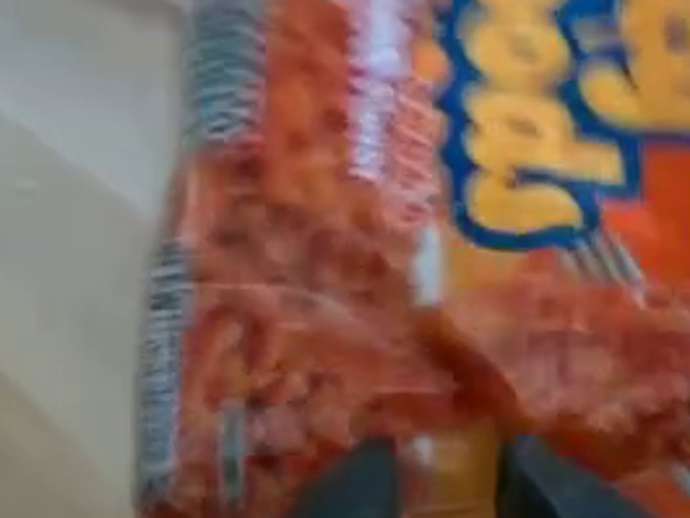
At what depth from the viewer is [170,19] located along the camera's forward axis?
0.219 m

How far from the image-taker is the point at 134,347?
0.173m

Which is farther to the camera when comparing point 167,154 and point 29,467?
point 167,154

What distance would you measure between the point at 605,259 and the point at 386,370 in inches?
1.23

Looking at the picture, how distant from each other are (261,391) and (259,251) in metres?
0.020

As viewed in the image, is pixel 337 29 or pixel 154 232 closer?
pixel 337 29

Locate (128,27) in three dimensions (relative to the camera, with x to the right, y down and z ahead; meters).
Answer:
(-0.054, -0.058, 0.223)

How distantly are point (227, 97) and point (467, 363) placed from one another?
0.179 ft

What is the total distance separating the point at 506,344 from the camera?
105mm

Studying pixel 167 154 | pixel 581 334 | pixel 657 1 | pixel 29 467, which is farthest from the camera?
pixel 167 154

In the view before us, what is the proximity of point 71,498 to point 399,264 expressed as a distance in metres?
0.089

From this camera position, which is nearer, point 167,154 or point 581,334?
point 581,334

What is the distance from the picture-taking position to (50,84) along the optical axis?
0.735 ft

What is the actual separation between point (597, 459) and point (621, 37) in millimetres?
61

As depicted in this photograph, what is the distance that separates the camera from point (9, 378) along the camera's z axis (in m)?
0.181

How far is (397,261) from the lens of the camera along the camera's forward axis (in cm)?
11.2

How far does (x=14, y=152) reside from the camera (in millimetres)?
217

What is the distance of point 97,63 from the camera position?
0.726 ft

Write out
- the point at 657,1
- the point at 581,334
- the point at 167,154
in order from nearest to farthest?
the point at 581,334
the point at 657,1
the point at 167,154

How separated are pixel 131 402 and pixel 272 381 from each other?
66 mm

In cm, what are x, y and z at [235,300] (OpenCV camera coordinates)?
(-1.5, 0.6, 11.5)

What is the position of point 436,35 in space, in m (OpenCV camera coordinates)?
(0.013, -0.033, 0.128)

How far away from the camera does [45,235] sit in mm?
198
